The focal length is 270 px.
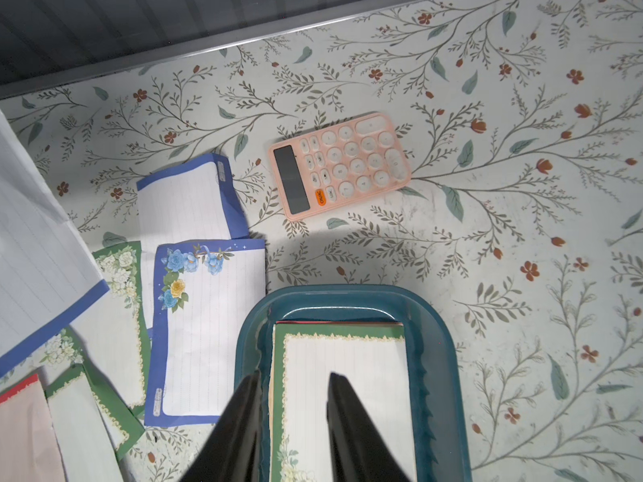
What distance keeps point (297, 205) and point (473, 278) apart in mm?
188

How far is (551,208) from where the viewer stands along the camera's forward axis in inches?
11.65

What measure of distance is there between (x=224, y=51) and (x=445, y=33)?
0.28 m

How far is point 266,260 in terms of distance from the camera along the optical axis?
290mm

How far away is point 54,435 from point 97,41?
1.484 feet

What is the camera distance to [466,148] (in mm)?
309

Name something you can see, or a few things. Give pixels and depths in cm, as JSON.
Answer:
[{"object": "pinkish red-edged sheet", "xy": [2, 433], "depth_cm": 25.3}, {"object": "green-bordered sheets", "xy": [119, 334], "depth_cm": 27.3}, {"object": "blue-floral sheet", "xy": [206, 326], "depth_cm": 26.8}, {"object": "peach calculator", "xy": [341, 162], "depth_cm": 29.4}, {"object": "table", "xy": [508, 251], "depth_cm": 28.8}, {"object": "storage box", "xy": [436, 334], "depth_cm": 21.8}]

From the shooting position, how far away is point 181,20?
0.35 meters

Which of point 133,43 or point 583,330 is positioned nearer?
point 583,330

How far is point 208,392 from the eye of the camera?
0.841 feet

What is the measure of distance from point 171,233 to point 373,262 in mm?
225

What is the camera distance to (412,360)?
0.859 feet

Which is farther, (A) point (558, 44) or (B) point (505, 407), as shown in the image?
(A) point (558, 44)

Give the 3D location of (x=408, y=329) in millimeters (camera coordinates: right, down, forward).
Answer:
(81, 79, 266)

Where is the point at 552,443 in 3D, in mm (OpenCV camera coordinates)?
(198, 163, 256)

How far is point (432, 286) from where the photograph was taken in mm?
282

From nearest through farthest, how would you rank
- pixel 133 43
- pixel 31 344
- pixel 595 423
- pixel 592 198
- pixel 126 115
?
pixel 31 344 < pixel 595 423 < pixel 592 198 < pixel 126 115 < pixel 133 43

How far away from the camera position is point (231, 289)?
27.6 cm
